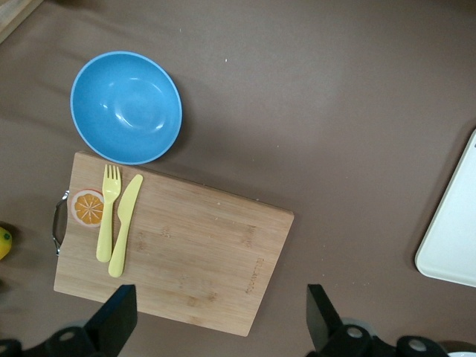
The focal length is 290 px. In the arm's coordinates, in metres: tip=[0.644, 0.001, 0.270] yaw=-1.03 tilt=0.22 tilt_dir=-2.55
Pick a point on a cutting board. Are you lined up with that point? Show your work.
Cutting board: at (205, 245)
Spot straight below the gripper: (231, 167)
Error right in the picture ≈ -0.043 m
Error up in the picture ≈ -0.118 m
Picture right, in the arm's axes = (cos(yaw), sin(yaw)) = (cos(-1.03), sin(-1.03)) = (0.515, -0.857)
Picture up, in the arm's axes = (-sin(yaw), cos(yaw)) = (0.857, 0.515)
Move = error right × picture right + error up × picture up = -0.043 × (0.515, -0.857) + (-0.118) × (0.857, 0.515) = (-0.123, -0.024) m
Goal = tip + move = (0.644, 0.001) + (-0.123, -0.024) = (0.521, -0.023) m
Distance to move = √((-0.123)² + (-0.024)²) = 0.125 m
Lined up (within 0.02 m)? 0.125 ≥ 0.02, so no
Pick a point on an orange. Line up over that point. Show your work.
Orange: at (88, 201)
Spot straight below the gripper: (231, 167)
Error right in the picture ≈ -0.209 m
Error up in the picture ≈ -0.040 m
Picture right, in the arm's axes = (cos(yaw), sin(yaw)) = (cos(-1.03), sin(-1.03)) = (0.515, -0.857)
Picture up, in the arm's axes = (-sin(yaw), cos(yaw)) = (0.857, 0.515)
Move = error right × picture right + error up × picture up = -0.209 × (0.515, -0.857) + (-0.040) × (0.857, 0.515) = (-0.142, 0.159) m
Goal = tip + move = (0.644, 0.001) + (-0.142, 0.159) = (0.502, 0.160) m
Distance to move = √((-0.142)² + 0.159²) = 0.213 m
Lined up to begin with (within 0.02 m)? 0.213 ≥ 0.02, so no
